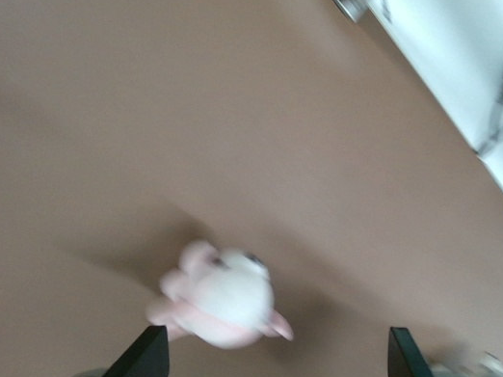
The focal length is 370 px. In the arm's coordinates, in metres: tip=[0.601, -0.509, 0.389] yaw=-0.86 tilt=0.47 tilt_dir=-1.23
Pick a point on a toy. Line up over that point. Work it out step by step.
Toy: pixel (218, 300)
Spot straight below the gripper: (171, 192)
Gap right in the image ≈ 0.021 m
Gap up in the image ≈ -0.094 m
Image right, in the arm's axes = (cos(yaw), sin(yaw)) = (cos(-0.86), sin(-0.86)) = (0.652, -0.758)
Image up, in the arm's axes = (-sin(yaw), cos(yaw)) = (0.758, 0.652)
Move = gap right × image right + gap up × image up = 0.021 × (0.652, -0.758) + (-0.094) × (0.758, 0.652) = (-0.058, -0.077) m
Target = tip + move = (0.601, -0.509) + (-0.058, -0.077) = (0.543, -0.586) m
Distance to move = √((-0.058)² + (-0.077)²) = 0.096 m
Lined up before moving (within 0.02 m)? 0.096 ≥ 0.02, so no
